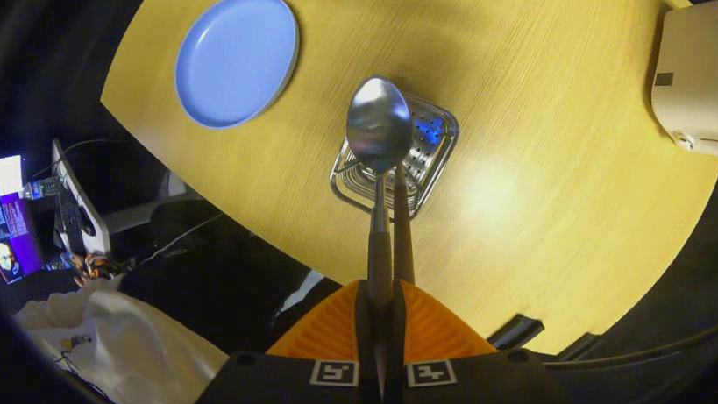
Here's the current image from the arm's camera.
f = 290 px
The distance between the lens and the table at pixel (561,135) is 0.241 m.
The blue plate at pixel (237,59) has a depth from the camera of 0.300 m.
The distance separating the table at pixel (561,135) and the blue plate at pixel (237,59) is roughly 0.400 m.
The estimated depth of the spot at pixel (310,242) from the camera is 0.352 m.
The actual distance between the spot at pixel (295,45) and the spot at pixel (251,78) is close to 0.078 m.
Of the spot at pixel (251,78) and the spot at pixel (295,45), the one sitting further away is the spot at pixel (251,78).
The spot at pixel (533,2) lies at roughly 0.201 m from the camera.
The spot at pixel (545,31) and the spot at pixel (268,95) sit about 0.330 m from each other.
